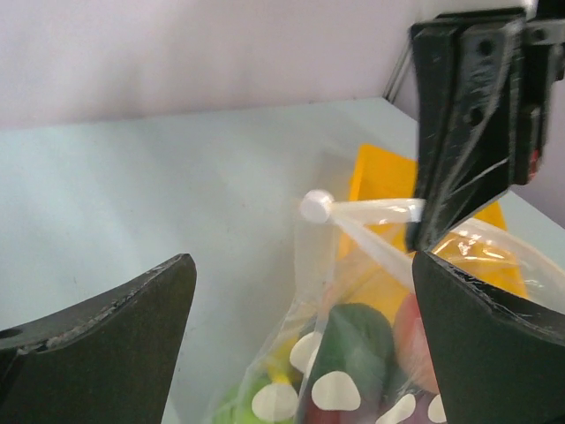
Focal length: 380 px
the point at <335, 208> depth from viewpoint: 194 millimetres
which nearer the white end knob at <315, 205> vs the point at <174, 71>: The white end knob at <315, 205>
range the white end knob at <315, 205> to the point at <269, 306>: 263 millimetres
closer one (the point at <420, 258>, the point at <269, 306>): The point at <420, 258>
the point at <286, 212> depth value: 557 millimetres
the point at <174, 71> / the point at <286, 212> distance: 315 millimetres
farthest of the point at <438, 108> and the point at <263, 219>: The point at <263, 219>
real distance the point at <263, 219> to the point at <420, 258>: 403 millimetres
